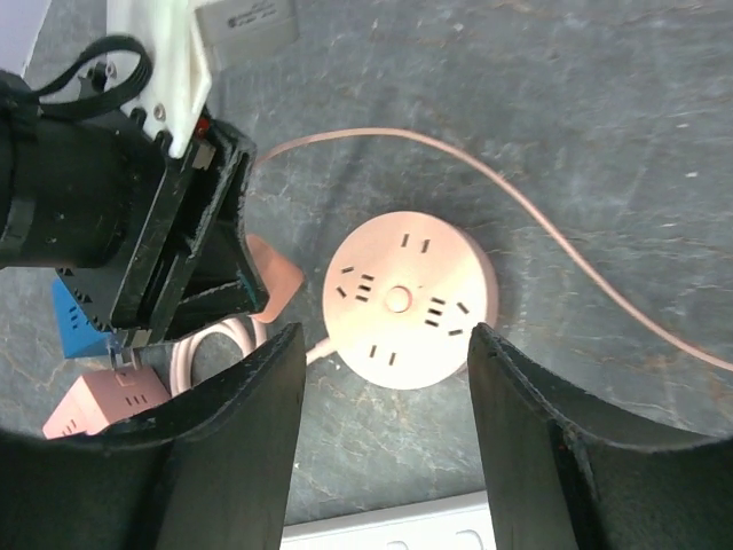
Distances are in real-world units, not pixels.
- Next, the distance between point (388, 360) and point (394, 217). Write numbers in words.
- Eight centimetres
- Camera-to-point (727, 108) range? Write numbers in words.
- Twenty-four centimetres
- Point (586, 280) from point (469, 425), distance? Write numbers in words.
- Eleven centimetres
- Which one is closer up, point (506, 490) or point (586, 280)?
- Point (506, 490)
- If I drew a straight line from point (727, 108) to point (253, 44), how long would it be? Write numbers in words.
- Twenty-three centimetres
- Let me know the depth of point (469, 425). Write numbers in words.
- Twenty-nine centimetres
